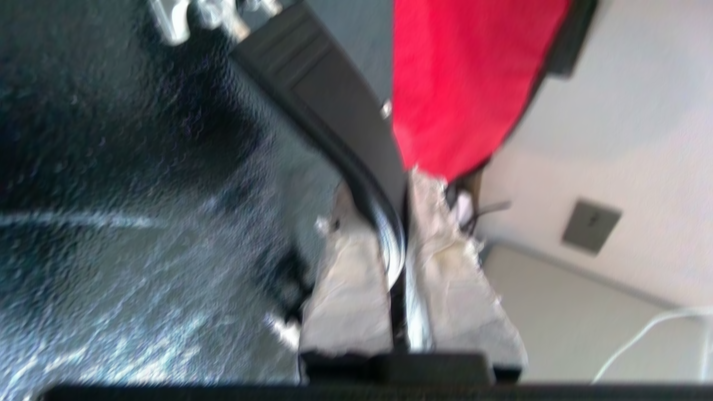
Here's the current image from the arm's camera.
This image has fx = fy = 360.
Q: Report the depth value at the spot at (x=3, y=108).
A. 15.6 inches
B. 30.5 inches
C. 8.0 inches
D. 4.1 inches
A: D
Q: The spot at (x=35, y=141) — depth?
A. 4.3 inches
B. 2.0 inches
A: A
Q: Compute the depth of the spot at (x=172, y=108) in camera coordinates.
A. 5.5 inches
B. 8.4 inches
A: A
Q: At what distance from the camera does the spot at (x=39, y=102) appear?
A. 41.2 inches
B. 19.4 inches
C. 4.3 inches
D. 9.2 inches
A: C
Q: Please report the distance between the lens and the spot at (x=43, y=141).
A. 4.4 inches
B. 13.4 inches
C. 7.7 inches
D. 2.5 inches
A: A
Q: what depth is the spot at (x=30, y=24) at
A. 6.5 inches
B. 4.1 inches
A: B
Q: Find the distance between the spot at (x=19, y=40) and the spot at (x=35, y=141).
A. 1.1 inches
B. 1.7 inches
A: A
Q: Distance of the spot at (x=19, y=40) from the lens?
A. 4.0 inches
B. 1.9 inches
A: A
